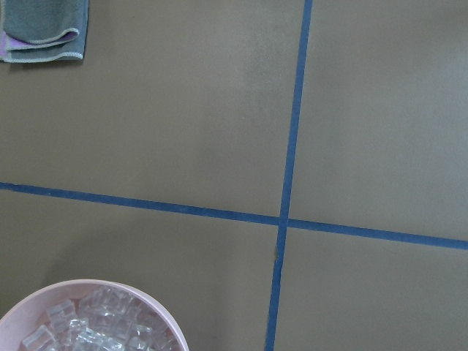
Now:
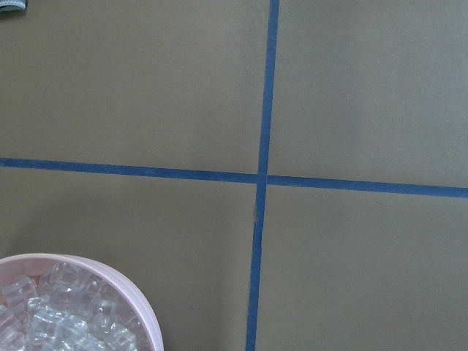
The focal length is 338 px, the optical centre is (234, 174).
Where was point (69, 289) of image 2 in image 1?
[106, 314]
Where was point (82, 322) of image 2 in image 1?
[119, 345]
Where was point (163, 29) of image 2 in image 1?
[203, 85]
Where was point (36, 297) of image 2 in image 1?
[76, 319]
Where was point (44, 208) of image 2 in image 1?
[84, 236]
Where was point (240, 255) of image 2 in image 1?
[260, 290]
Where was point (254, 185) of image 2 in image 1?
[276, 227]
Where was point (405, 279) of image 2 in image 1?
[408, 321]
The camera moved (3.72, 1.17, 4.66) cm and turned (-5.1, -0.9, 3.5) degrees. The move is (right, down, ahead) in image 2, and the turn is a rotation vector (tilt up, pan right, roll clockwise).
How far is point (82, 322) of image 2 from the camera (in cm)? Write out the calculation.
Same point in image 1: (119, 345)
Lens distortion: small
With the camera's turn undone = (119, 345) rotated by (5.1, 0.9, -3.5) degrees = (139, 314)
Shift in x = 139 - 82 = 57 px
Pixels from centre = 139 - 234 = -95 px
Depth = (focal length · move right - pixels from centre · move ahead) / shift = (338 · 3.72 - (-95) · 4.66) / 57 = (1257.36 - (-442.7)) / 57 = 1700.06 / 57 = 29.8 cm
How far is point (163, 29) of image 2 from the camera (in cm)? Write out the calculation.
Same point in image 1: (203, 85)
Lens distortion: small
With the camera's turn undone = (203, 85) rotated by (5.1, 0.9, -3.5) degrees = (201, 54)
Shift in x = 201 - 163 = 38 px
Pixels from centre = 201 - 234 = -33 px
Depth = (focal length · move right - pixels from centre · move ahead) / shift = (338 · 3.72 - (-33) · 4.66) / 38 = (1257.36 - (-153.78)) / 38 = 1411.14 / 38 = 37.1 cm
